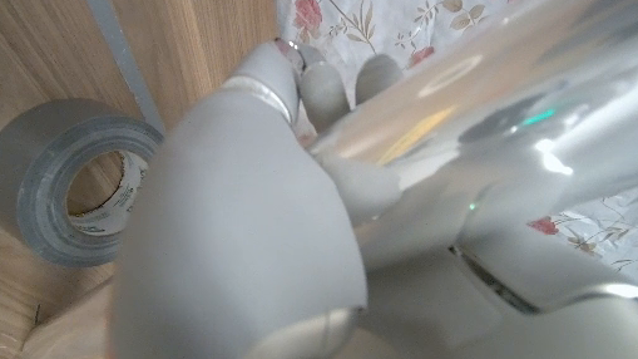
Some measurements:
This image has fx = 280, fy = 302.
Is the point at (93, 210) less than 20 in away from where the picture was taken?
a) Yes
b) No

a

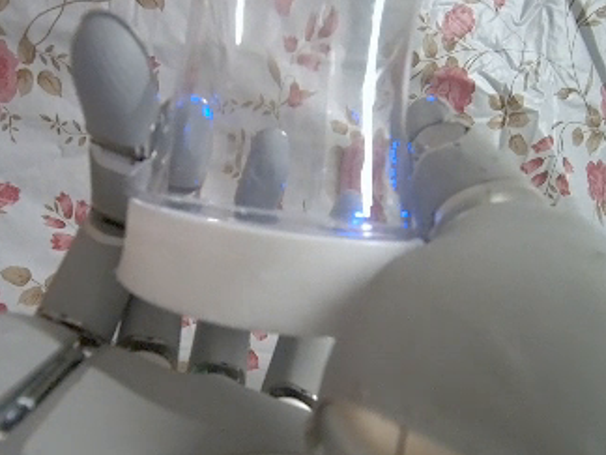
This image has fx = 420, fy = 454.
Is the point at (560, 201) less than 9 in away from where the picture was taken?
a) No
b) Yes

a

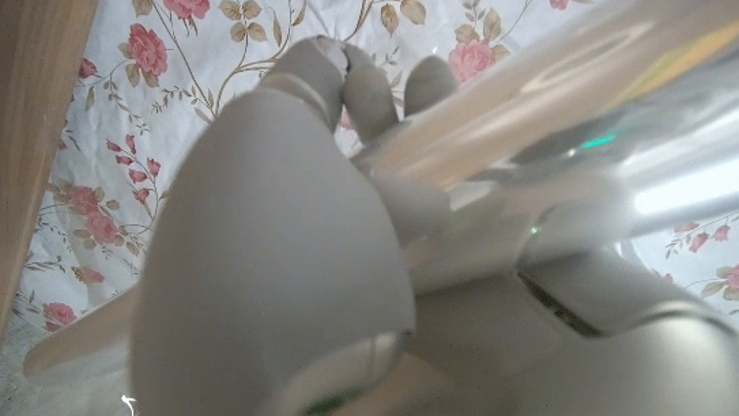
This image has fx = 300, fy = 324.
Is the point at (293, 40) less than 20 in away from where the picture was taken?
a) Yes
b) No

a

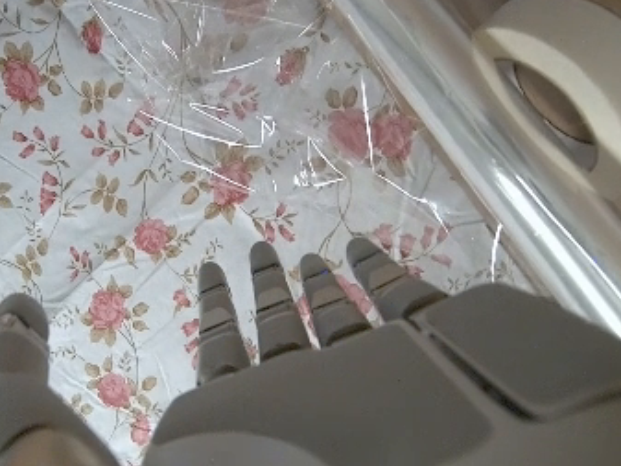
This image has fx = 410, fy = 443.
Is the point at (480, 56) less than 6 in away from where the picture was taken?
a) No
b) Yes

a

